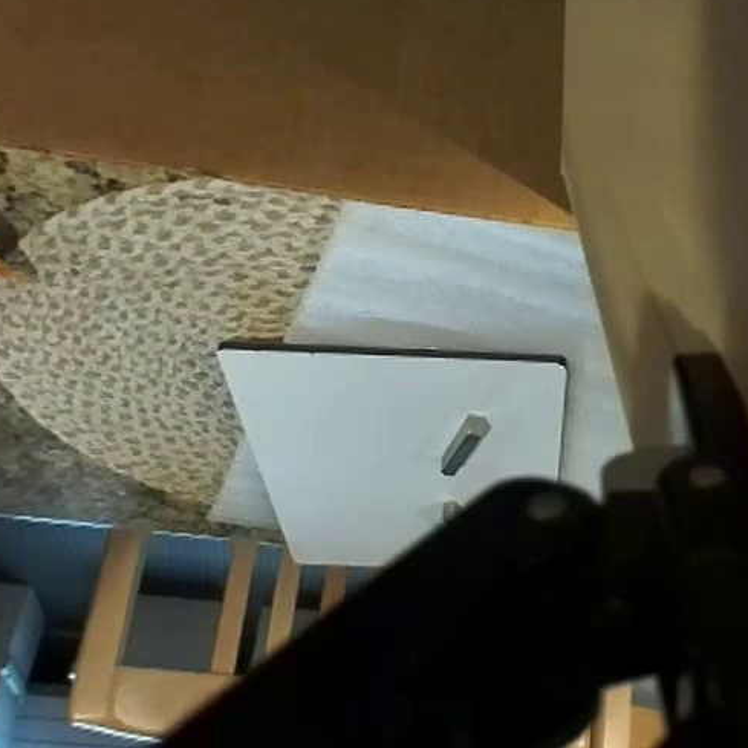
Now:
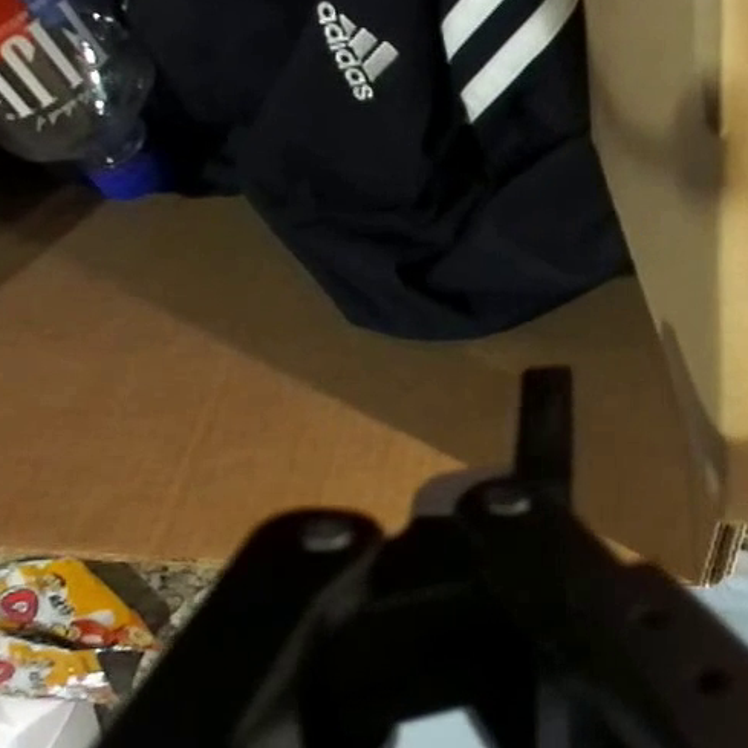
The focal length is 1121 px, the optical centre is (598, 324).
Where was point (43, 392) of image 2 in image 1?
out of view
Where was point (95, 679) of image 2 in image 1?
out of view
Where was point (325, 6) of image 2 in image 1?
out of view
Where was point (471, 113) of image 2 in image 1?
out of view
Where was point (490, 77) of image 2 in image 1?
out of view
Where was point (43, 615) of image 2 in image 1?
out of view
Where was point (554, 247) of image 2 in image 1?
out of view
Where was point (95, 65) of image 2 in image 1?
out of view
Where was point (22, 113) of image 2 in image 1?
out of view
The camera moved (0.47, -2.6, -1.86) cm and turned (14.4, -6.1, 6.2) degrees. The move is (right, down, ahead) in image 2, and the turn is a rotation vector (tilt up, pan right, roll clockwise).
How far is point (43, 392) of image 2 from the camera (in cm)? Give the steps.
In image 1: out of view, so can't triangulate
Depth: about 41.7 cm
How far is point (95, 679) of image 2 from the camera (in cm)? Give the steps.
In image 1: out of view, so can't triangulate
Depth: about 62.1 cm
